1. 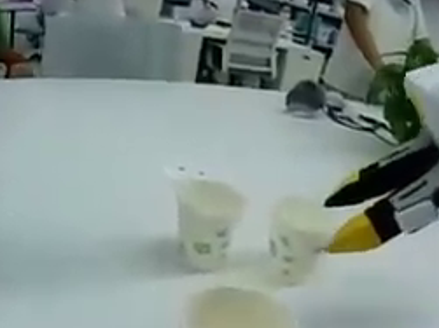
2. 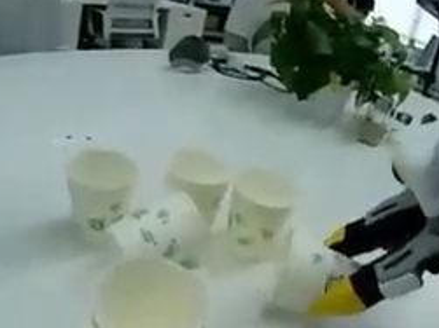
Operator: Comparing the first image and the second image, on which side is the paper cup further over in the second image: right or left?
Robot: left
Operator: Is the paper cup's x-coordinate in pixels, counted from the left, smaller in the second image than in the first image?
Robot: yes
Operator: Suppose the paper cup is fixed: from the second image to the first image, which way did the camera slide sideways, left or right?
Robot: left
